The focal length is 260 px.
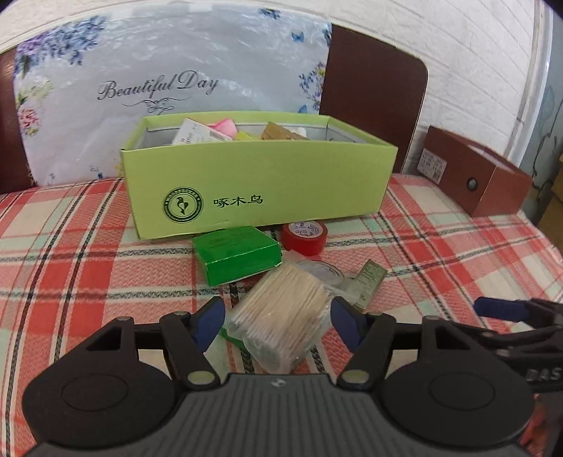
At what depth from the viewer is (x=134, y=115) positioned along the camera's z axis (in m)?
0.296

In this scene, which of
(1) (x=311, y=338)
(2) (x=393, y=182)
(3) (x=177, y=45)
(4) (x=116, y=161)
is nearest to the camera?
(1) (x=311, y=338)

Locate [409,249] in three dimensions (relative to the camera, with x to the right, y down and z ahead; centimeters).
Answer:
(16.3, 1.4, 29.6)

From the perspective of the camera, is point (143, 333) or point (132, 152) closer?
point (143, 333)

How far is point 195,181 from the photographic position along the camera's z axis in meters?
0.206

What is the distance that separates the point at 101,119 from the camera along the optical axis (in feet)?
0.920

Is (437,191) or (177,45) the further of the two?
(437,191)

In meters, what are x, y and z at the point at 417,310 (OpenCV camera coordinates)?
(0.137, 0.072, 0.224)

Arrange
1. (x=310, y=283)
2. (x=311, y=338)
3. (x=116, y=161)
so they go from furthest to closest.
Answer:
(x=116, y=161) → (x=310, y=283) → (x=311, y=338)

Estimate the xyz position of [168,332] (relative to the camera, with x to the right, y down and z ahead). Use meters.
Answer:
(-0.038, 0.033, 0.082)

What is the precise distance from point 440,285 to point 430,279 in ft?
0.046

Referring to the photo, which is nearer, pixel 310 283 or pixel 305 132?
pixel 310 283

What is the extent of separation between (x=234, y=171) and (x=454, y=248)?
31.1 centimetres

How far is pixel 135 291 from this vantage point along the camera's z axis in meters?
0.195

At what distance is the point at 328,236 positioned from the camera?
29.0cm

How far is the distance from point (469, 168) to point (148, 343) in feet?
1.682

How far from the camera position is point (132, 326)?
0.272ft

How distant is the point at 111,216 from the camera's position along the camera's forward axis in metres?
0.258

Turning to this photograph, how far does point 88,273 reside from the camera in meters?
0.196

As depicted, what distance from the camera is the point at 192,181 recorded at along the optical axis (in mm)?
205

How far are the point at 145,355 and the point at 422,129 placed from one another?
59.2 cm

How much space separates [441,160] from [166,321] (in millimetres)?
531

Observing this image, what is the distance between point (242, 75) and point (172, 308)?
303mm
